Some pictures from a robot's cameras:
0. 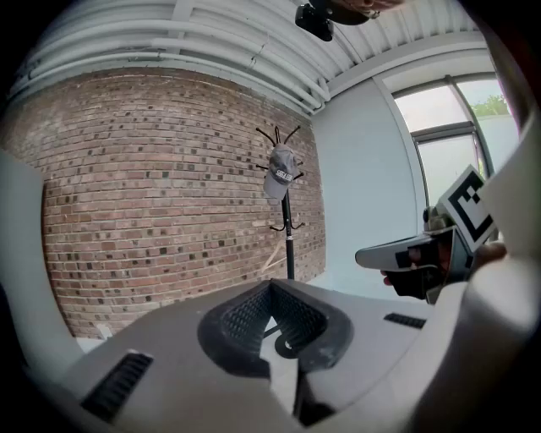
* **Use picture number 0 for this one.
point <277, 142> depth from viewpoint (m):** 0.83
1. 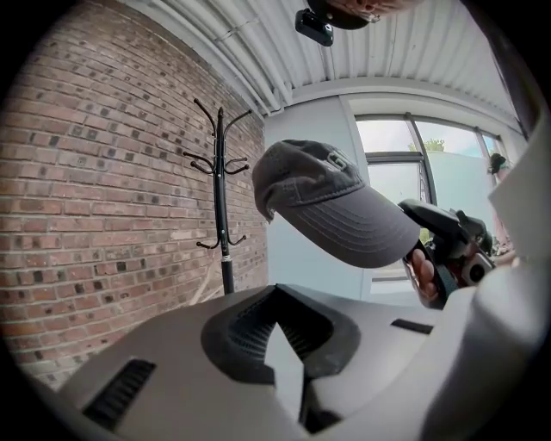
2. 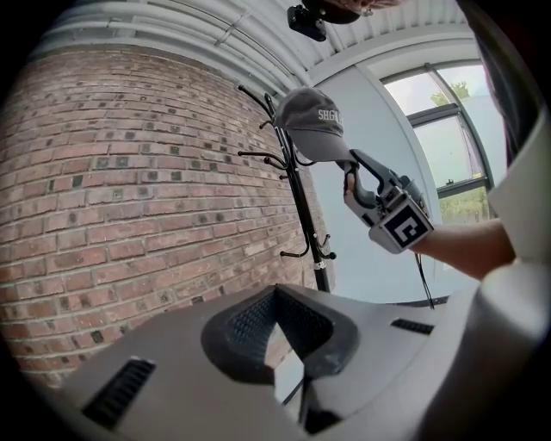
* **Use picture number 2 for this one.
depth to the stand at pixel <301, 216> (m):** 0.49
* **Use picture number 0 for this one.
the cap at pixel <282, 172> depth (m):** 0.58
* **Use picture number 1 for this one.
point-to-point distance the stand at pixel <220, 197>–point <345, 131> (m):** 1.53
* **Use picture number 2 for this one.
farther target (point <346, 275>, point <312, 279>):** point <346, 275>
